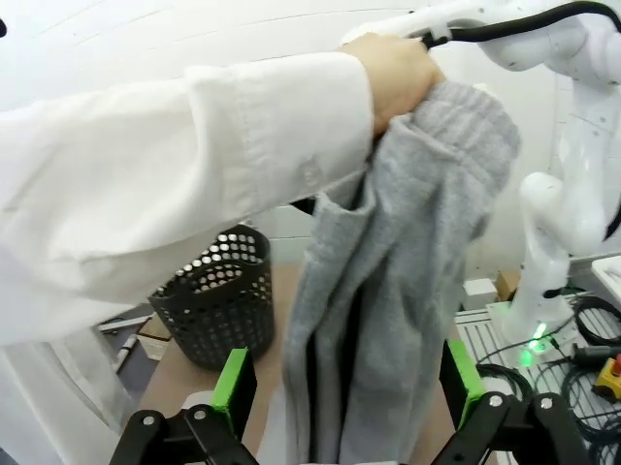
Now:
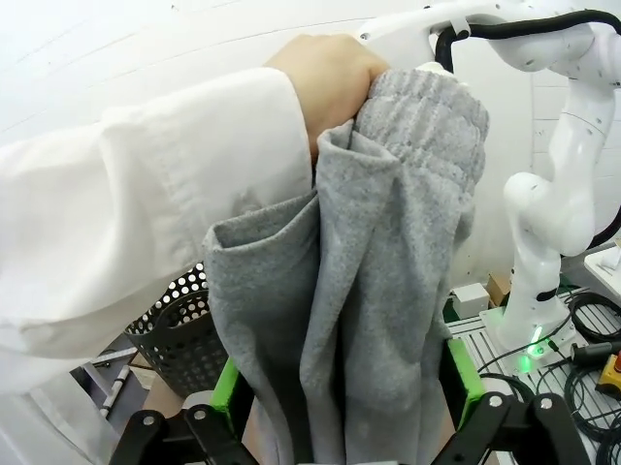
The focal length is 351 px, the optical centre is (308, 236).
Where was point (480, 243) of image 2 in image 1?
[492, 239]
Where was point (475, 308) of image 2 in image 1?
[482, 302]
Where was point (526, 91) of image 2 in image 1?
[549, 94]
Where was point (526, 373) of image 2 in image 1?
[526, 367]
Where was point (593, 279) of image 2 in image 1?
[599, 284]
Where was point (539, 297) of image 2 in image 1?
[545, 294]
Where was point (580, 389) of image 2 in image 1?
[576, 389]
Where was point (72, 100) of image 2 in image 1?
[98, 69]
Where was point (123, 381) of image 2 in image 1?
[129, 349]
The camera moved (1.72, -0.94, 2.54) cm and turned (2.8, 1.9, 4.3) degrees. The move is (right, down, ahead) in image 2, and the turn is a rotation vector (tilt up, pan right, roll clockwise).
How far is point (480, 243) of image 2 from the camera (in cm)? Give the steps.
In image 1: (492, 239)
Lens distortion: too large to triangulate
Depth by eye ≈ 183.0 cm
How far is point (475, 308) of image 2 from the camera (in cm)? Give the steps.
In image 1: (482, 302)
Lens distortion: too large to triangulate
Depth by eye ≈ 159.4 cm
